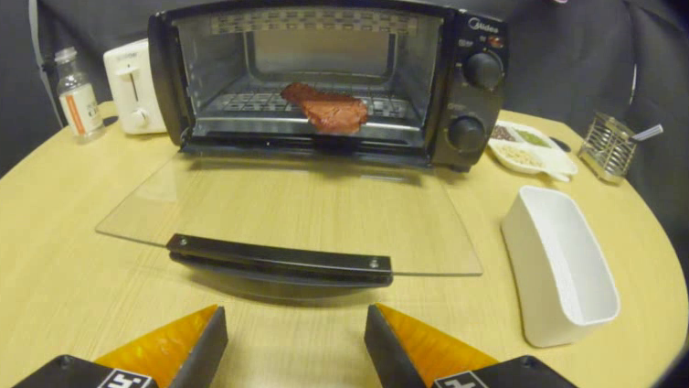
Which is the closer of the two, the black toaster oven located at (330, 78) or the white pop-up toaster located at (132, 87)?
The white pop-up toaster is closer.
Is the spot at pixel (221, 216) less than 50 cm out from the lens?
Yes
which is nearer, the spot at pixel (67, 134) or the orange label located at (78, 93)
Should be the orange label located at (78, 93).
